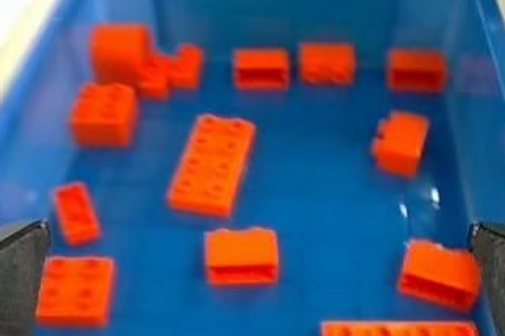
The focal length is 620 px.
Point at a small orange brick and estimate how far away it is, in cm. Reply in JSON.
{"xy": [75, 285], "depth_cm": 26.8}
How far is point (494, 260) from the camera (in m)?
0.095
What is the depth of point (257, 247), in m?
0.270
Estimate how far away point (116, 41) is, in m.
0.358
